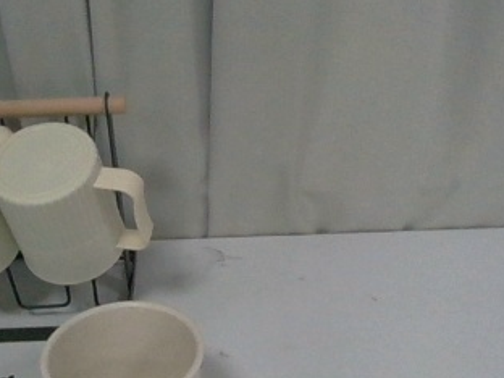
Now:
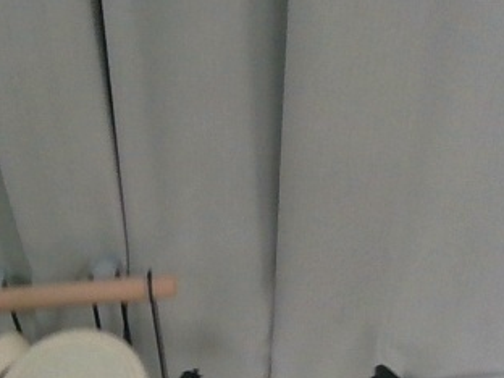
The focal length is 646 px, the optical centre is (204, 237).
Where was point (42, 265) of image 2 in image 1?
[29, 98]
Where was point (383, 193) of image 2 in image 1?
[289, 53]
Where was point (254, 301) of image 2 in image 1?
[193, 143]
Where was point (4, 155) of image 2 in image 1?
[3, 3]
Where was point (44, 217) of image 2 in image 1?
[31, 57]
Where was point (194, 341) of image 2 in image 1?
[146, 177]
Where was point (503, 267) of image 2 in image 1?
[388, 126]
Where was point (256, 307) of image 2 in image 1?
[194, 149]
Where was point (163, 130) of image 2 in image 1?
out of view
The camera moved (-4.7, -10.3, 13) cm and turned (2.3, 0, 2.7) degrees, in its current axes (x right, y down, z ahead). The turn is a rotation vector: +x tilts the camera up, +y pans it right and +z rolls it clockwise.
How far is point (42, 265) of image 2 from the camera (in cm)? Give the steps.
Match in image 1: (29, 98)
Lens distortion: small
Without the rotation = (29, 98) rotated by (-2.3, 0, -2.7) degrees = (25, 133)
Disparity in y = 133 - 265 = -132 px
Pixels from centre = 133 - 237 = -104 px
Depth = (focal length * move down - pixels from centre * move ahead) / disparity = (646 * (-10.3) - (-104) * 13) / (-132) = (-6653.8 - (-1352)) / (-132) = -5301.8 / (-132) = 40.2 cm
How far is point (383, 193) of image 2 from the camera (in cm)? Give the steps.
Match in image 1: (289, 53)
Lens distortion: small
Without the rotation = (289, 53) rotated by (-2.3, 0, -2.7) degrees = (280, 77)
Disparity in y = 77 - 193 = -116 px
Pixels from centre = 77 - 237 = -160 px
Depth = (focal length * move down - pixels from centre * move ahead) / disparity = (646 * (-10.3) - (-160) * 13) / (-116) = (-6653.8 - (-2080)) / (-116) = -4573.8 / (-116) = 39.4 cm
